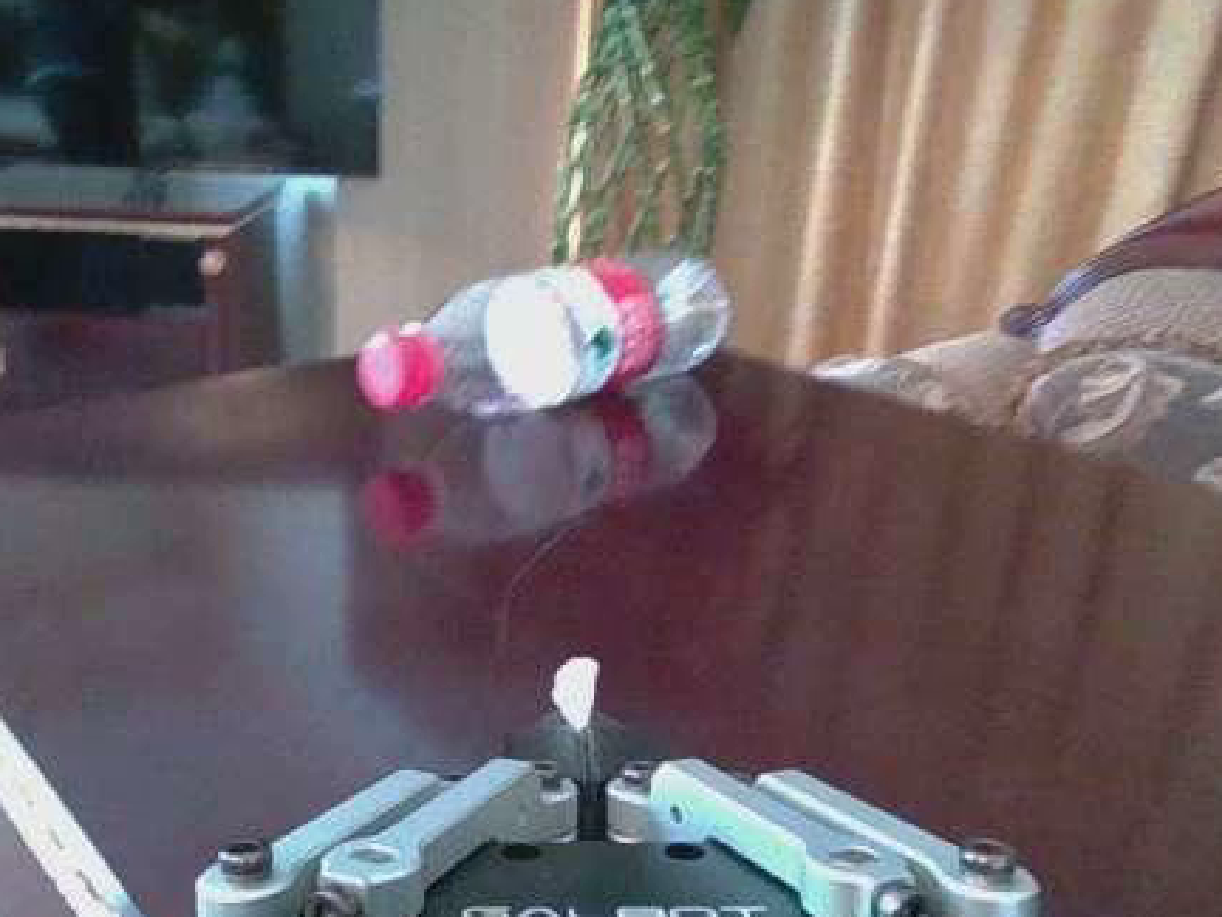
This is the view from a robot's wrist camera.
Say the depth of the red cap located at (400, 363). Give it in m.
0.45 metres
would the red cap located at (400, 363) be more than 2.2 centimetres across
Yes
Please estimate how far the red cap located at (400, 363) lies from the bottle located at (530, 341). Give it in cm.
7 centimetres
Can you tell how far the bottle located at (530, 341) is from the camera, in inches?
20 inches
